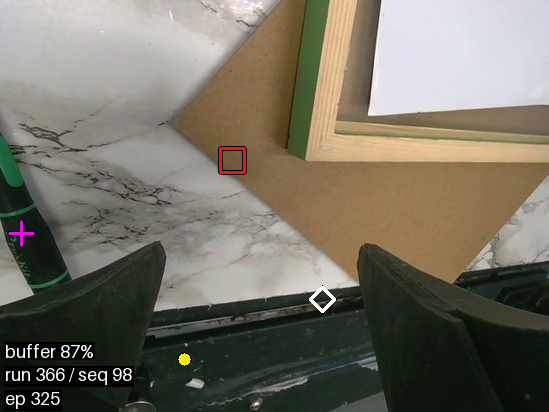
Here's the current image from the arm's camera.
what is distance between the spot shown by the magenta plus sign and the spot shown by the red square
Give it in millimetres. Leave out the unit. 100
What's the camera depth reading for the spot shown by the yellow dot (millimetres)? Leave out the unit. 229
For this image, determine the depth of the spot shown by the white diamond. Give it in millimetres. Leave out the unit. 270
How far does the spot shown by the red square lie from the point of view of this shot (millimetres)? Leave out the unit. 181
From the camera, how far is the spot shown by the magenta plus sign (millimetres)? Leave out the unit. 140
